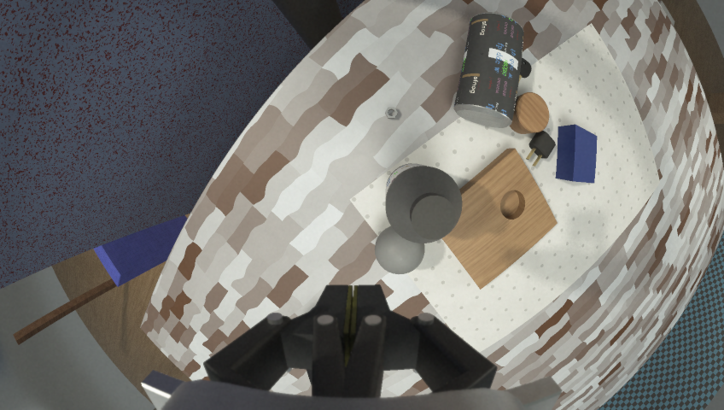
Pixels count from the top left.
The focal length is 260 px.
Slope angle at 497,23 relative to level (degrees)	19°
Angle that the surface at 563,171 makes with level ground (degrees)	90°
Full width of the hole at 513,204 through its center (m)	0.035 m
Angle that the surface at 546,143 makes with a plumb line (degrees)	90°
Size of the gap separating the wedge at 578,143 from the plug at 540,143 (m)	0.017 m
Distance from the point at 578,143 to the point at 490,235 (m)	0.166 m
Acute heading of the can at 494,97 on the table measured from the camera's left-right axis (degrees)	76°
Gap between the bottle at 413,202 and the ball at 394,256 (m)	0.004 m
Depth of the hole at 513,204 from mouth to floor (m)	0.017 m
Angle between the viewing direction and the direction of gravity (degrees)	12°
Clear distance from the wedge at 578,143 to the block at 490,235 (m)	0.040 m
